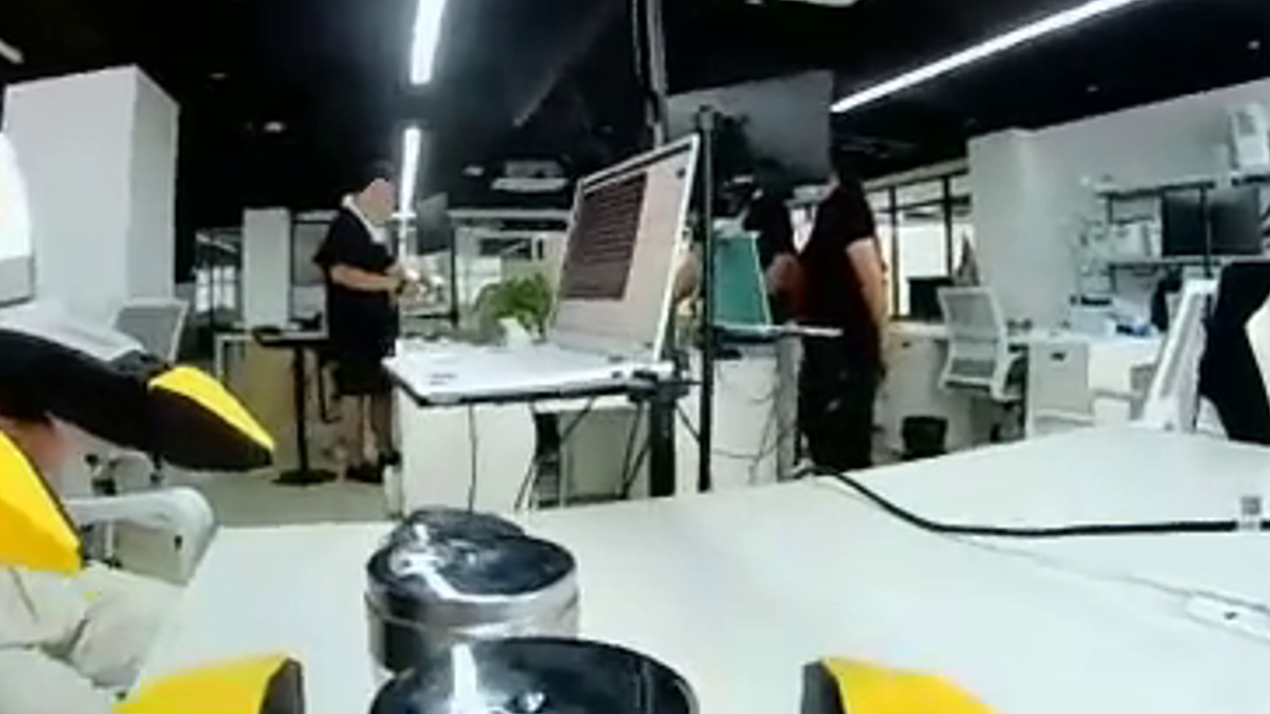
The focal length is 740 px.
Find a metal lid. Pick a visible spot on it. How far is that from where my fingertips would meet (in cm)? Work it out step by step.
Where the fingertips would meet: at (611, 638), depth ~ 12.8 cm
Metal lid: at (456, 568), depth ~ 17.4 cm
Forward = object depth - fingertip depth = 17.4 - 12.8 = 4.6 cm
Right of the fingertips ~ -3.4 cm
Down from the fingertips ~ 0.1 cm
Straight-line distance = sqrt(forward**2 + right**2 + down**2) = sqrt(4.6**2 + (-3.4)**2 + 0.1**2) = 5.7 cm
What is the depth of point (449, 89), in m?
5.481
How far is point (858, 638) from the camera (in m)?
0.360
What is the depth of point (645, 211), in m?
0.830
